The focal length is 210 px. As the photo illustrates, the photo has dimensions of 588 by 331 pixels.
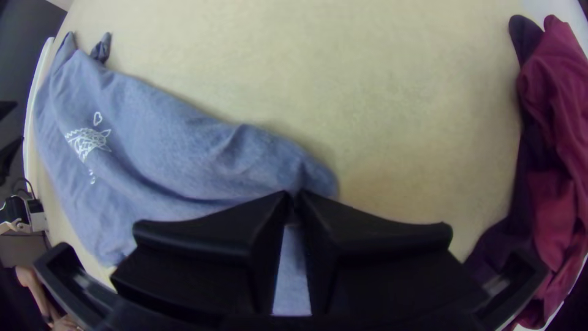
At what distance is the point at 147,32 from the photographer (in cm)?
14.2

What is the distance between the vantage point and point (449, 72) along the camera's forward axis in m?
0.107

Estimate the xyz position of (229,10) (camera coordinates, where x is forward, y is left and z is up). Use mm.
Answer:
(130, 48, 97)

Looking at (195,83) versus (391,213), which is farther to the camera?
(195,83)

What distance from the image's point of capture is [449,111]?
10.6 cm

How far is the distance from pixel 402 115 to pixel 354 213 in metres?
0.072

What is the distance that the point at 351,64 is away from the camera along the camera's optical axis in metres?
0.116

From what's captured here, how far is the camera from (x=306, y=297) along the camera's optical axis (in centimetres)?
10.7

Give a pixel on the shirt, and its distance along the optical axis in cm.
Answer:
(165,134), 12.0 cm

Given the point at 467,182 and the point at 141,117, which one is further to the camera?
the point at 141,117

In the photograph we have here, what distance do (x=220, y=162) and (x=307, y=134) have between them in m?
0.051

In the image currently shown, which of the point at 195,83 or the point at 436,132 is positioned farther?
the point at 195,83

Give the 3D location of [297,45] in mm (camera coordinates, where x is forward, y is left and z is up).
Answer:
(121, -2, 59)

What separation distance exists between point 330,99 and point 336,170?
40 mm

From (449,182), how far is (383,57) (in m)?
0.089

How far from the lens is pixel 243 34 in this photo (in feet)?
0.417

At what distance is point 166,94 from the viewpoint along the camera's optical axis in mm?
124

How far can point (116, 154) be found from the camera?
0.128 metres
